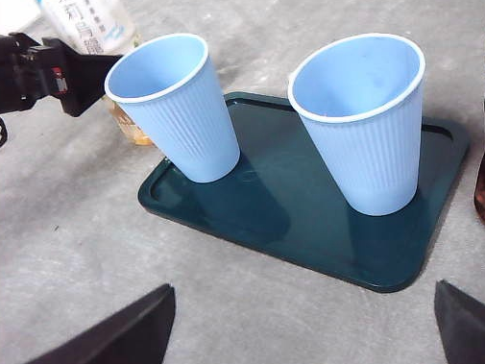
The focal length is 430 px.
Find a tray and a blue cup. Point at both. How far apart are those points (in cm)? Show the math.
Tray: at (278, 206), depth ~ 36.0 cm
Blue cup: at (172, 68), depth ~ 37.3 cm
Offset in the image plane ~ 14.9 cm
Depth offset = 37.3 - 36.0 = 1.3 cm
Distance = sqrt(offset in the image plane**2 + depth offset**2) = sqrt(14.9**2 + 1.3**2) = 15.0 cm
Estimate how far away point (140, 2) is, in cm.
72.2
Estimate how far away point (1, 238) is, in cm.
43.0
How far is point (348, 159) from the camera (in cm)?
27.4
